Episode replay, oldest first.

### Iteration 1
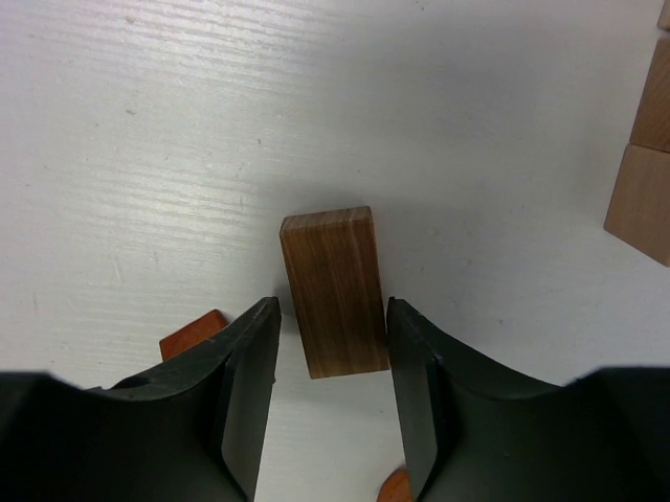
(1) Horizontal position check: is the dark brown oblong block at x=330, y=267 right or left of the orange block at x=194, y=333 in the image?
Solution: right

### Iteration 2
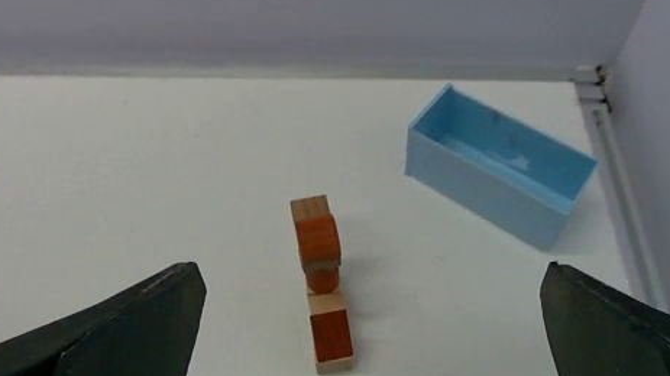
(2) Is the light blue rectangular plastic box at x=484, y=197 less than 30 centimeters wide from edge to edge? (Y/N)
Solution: Y
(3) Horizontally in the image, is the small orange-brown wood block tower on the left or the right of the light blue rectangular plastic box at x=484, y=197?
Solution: left
